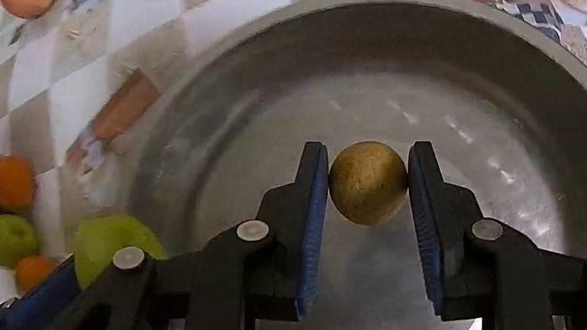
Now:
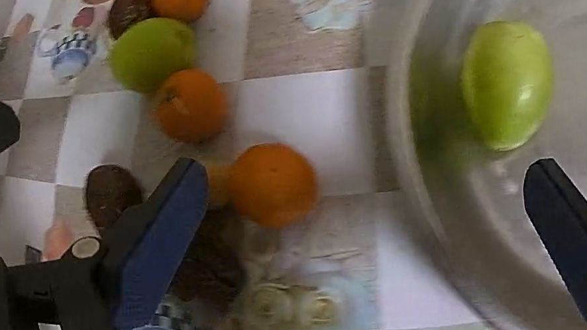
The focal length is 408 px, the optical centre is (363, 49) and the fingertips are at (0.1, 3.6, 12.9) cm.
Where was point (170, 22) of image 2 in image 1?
[8, 219]
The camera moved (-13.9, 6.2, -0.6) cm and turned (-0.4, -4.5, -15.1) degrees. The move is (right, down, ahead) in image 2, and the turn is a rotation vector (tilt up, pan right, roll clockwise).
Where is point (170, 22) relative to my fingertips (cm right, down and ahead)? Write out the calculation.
In image 1: (8, 219)
Lens distortion: too large to triangulate
Estimated depth ≈ 19.4 cm
Right of the camera ≈ -10.0 cm
Down from the camera ≈ -1.4 cm
From the fingertips = (right, down, depth) - fingertips = (-10.0, -1.4, 19.4) - (0.1, 3.6, 12.9) = (-10.1, -5.0, 6.5) cm
Between the fingers? no
